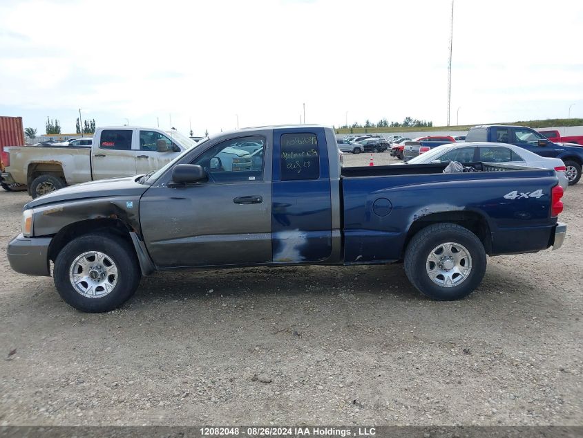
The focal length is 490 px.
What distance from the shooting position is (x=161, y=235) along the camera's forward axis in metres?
4.93

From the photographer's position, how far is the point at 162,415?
10.5ft

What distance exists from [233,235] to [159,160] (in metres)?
7.30

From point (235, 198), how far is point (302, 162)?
0.78 m

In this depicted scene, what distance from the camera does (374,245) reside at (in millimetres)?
5071

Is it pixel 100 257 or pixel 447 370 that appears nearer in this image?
pixel 447 370

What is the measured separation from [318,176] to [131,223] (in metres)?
1.94

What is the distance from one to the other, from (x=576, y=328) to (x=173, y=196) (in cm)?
396

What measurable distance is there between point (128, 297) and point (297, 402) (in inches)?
96.0

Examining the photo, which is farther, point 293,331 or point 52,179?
point 52,179

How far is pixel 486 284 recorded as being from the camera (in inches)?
226

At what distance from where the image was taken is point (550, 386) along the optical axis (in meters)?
3.47

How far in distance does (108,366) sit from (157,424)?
3.30 feet

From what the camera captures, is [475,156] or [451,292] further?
[475,156]

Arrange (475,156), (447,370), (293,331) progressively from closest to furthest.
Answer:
(447,370), (293,331), (475,156)

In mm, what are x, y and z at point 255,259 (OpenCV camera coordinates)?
(-370, 409, 5039)

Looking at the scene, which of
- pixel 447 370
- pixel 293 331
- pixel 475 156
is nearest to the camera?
pixel 447 370

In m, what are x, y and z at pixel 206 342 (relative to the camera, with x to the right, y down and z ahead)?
(-0.73, 1.07, 4.28)

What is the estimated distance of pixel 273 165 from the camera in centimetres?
501

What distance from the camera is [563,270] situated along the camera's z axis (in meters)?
6.28

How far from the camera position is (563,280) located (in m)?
5.85

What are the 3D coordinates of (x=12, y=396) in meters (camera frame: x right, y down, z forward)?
(-1.97, 1.24, 3.47)

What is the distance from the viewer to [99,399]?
134 inches
